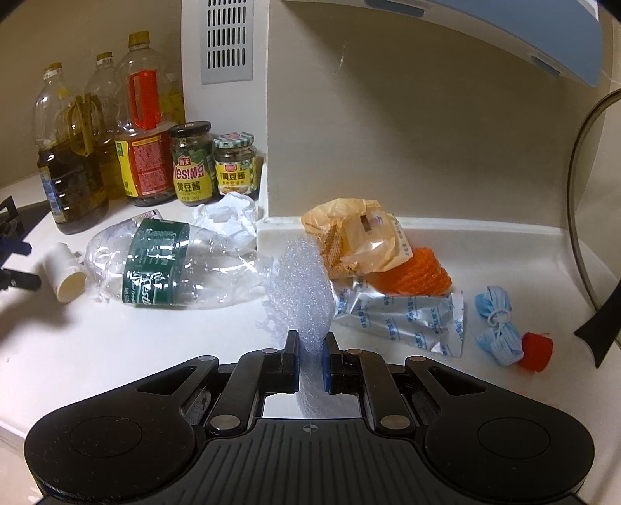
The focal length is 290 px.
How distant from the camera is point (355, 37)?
179mm

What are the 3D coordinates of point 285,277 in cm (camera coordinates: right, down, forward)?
(-1.1, 0.4, 15.4)

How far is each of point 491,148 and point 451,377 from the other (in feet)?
0.919

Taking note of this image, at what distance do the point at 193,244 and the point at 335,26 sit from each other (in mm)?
234

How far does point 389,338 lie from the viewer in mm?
245

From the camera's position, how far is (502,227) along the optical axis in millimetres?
307

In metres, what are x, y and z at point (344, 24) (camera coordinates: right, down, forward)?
(0.030, -0.195, 0.171)

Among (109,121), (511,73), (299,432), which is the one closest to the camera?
(299,432)

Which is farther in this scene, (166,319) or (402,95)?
(166,319)

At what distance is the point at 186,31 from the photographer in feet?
1.013

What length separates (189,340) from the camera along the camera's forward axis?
0.236 m

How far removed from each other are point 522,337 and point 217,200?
445 mm

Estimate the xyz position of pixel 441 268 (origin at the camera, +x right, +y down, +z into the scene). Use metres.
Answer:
(0.134, -0.001, 0.271)

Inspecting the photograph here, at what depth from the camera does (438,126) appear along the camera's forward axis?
0.232m

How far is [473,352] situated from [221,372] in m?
0.238

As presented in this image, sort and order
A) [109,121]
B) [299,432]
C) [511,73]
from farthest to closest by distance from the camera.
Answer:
[109,121]
[511,73]
[299,432]

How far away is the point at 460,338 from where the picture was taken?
0.237m

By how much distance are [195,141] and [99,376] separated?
0.326 metres

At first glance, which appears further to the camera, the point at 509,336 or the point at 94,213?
the point at 94,213

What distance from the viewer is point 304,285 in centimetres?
14.8

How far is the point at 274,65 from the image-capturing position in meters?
0.193

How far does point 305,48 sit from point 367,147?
0.105 meters
